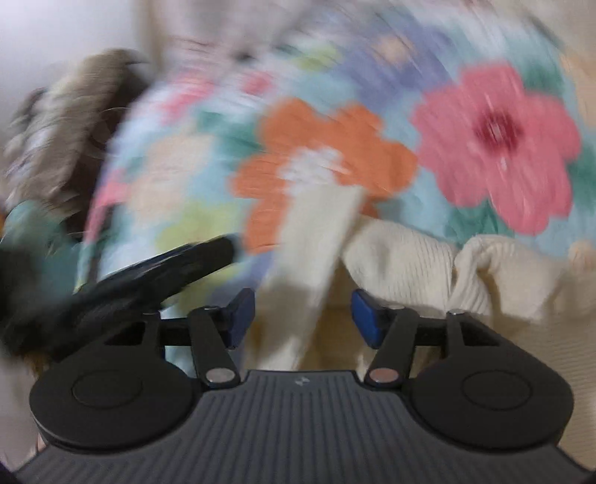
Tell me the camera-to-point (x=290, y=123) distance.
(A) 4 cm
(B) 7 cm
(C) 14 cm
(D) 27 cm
(D) 27 cm
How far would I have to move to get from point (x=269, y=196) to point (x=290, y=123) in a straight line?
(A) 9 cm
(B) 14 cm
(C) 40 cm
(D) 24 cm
(A) 9 cm
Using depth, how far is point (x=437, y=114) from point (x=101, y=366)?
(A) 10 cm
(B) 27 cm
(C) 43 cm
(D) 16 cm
(B) 27 cm
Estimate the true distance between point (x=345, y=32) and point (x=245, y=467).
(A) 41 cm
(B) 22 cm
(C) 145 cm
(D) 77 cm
(A) 41 cm
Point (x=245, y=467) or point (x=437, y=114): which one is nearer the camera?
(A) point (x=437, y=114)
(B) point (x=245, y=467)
(B) point (x=245, y=467)
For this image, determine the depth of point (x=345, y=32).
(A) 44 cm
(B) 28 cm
(B) 28 cm
